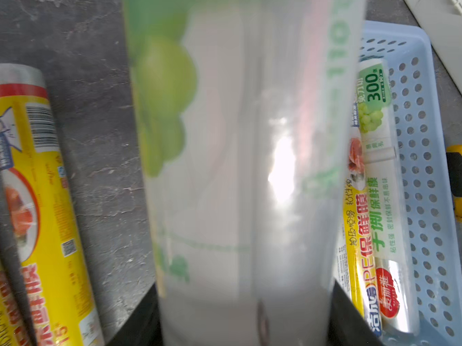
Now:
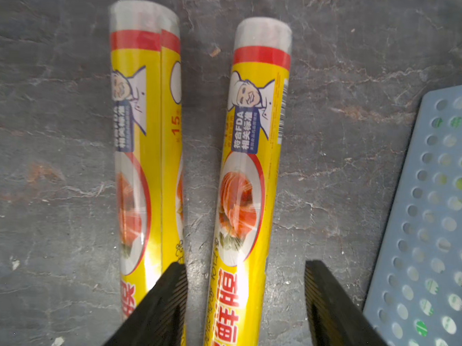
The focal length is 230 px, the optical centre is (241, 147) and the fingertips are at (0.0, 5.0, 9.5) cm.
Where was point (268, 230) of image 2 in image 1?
[54, 220]
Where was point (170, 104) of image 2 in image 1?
out of view
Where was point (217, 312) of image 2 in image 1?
[29, 303]
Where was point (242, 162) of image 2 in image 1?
[6, 177]
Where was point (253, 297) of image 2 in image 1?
[52, 278]
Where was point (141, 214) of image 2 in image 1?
out of view
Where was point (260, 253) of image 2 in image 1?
[47, 240]
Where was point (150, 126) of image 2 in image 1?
out of view
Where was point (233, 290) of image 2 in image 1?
[32, 279]
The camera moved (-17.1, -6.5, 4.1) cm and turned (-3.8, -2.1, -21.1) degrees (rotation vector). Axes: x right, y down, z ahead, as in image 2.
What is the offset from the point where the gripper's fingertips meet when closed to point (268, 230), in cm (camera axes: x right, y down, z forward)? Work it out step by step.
Same point in image 1: (54, 220)
Lens distortion: small
Corrected for the turn = (54, 220) rotated by (3.8, 2.1, 21.1) degrees = (59, 135)
Parallax in x = 59 - 268 = -209 px
Pixels from centre = 59 - 241 = -182 px
Depth = (focal length * move right - pixels from centre * move ahead) / parallax = (230 * (-17.1) - (-182) * 4.1) / (-209) = (-3933 - (-746.2)) / (-209) = -3186.8 / (-209) = 15.2 cm
Right of the camera: about 1.8 cm
Down from the camera: about 5.1 cm
Offset = (right, down, depth) - fingertips = (1.8, 5.1, 15.2) - (0.0, 5.0, 9.5) = (1.8, 0.1, 5.7) cm
Between the fingers? no
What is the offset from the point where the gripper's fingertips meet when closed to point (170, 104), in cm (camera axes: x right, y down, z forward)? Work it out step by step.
Same point in image 1: out of view, so can't triangulate
Depth by eye: about 13.2 cm
Right of the camera: about -4.0 cm
Down from the camera: about -2.3 cm
Offset = (right, down, depth) - fingertips = (-4.0, -2.3, 13.2) - (0.0, 5.0, 9.5) = (-4.0, -7.3, 3.7) cm
Between the fingers? no
